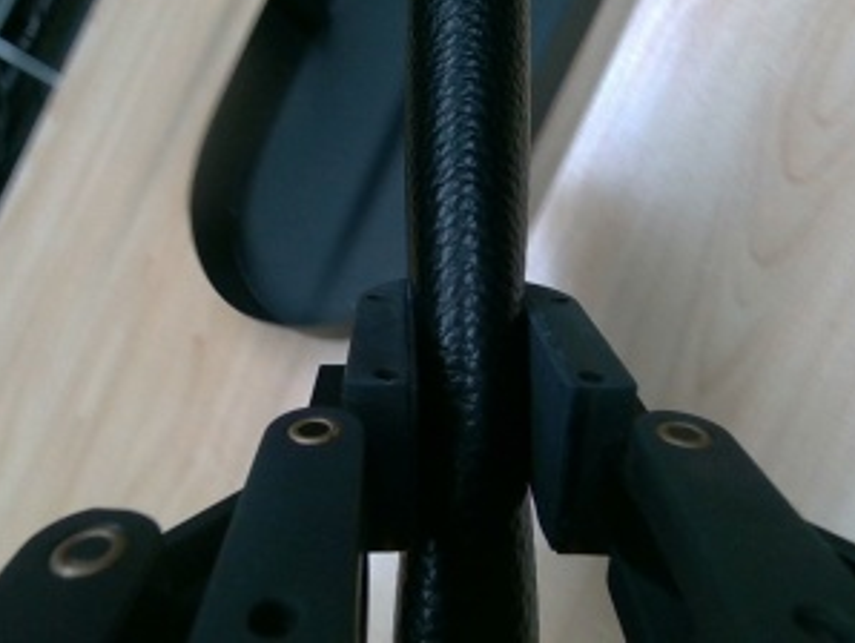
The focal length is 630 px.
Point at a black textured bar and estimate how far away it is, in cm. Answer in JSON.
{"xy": [466, 575], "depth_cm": 8.8}
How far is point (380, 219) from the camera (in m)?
0.281
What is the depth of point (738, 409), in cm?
20.0
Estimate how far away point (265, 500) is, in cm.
6.1
